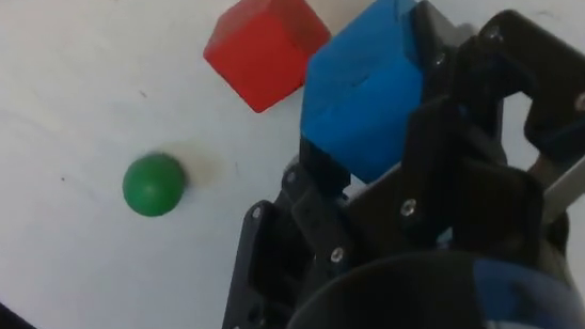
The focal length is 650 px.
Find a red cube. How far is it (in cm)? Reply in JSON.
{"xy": [266, 41], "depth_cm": 34.8}
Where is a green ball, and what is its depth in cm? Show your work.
Pixel: (153, 185)
Edges: (134, 211), (174, 156)
Size in pixels = √((174 - 134)² + (211 - 156)²) = 68 px
Real size ≈ 4.9 cm
Depth = focal length × real size / size in pixels = 650 × 4.9 / 68 = 46.8 cm
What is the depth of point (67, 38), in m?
0.421
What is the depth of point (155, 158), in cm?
45.8
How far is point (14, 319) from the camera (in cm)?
69.5
